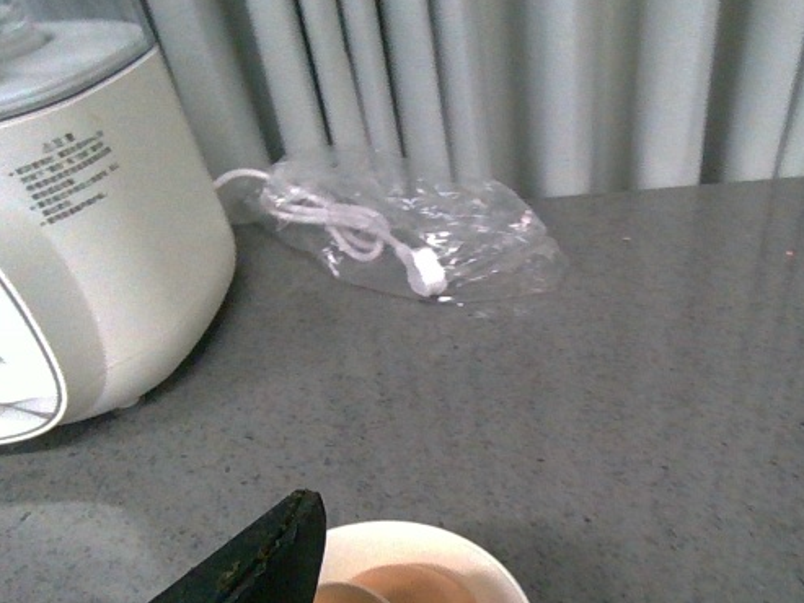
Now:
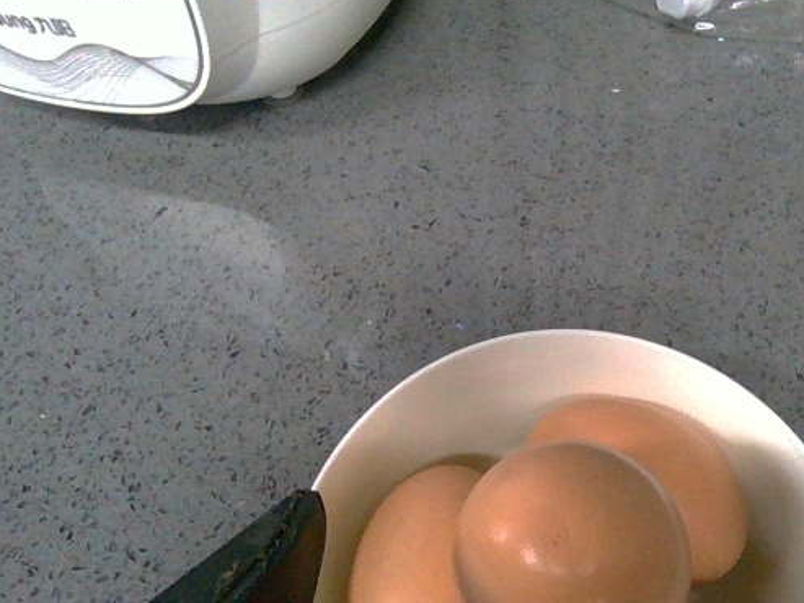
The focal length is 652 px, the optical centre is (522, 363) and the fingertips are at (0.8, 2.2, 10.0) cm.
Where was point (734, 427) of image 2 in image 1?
[468, 568]
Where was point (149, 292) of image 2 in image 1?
[16, 584]
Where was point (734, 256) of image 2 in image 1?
[481, 452]
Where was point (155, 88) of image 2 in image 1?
[20, 422]
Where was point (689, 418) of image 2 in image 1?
[438, 567]
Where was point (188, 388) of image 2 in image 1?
out of view
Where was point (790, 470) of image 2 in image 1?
[504, 591]
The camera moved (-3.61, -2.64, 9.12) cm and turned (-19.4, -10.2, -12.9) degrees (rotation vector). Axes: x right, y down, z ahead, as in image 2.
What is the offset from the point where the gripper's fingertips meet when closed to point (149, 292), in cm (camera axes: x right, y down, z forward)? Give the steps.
In image 1: (16, 584)
Lens distortion: small, but there's too little parallax to triangulate reliably
Estimated depth ≈ 23.6 cm
Right of the camera ≈ -13.7 cm
Down from the camera ≈ -2.6 cm
From the fingertips = (right, down, depth) − fingertips = (-13.7, -2.6, 23.6) − (0.8, 2.2, 10.0) = (-14.5, -4.8, 13.6) cm
Would the fingertips close on that exact spot? no
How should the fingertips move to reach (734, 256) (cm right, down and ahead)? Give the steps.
In image 1: (481, 452)
Lens distortion: small
Corrected for the turn = (481, 452) rotated by (19.4, 10.2, 12.9) degrees = (604, 232)
Shift in x = 604 − 734 = -130 px
Pixels from centre = 604 − 522 = 82 px
Depth = (focal length × move right − pixels from centre × move ahead) ÷ shift = (652 × (-3.61) − 82 × 9.12) ÷ (-130) = (-2353.72 − 747.84) ÷ (-130) = -3101.56 ÷ (-130) = 23.9 cm
Right of the camera = (x − centre x) × depth ÷ focal length = (734 − 522) × 23.9 ÷ 652 = 7.8 cm
Down from the camera = (y − centre y) × depth ÷ focal length = (256 − 363) × 23.9 ÷ 652 = -3.9 cm
From the fingertips = (right, down, depth) − fingertips = (7.8, -3.9, 23.9) − (0.8, 2.2, 10.0) = (7.0, -6.1, 13.9) cm
Would the fingertips close on that exact spot? no
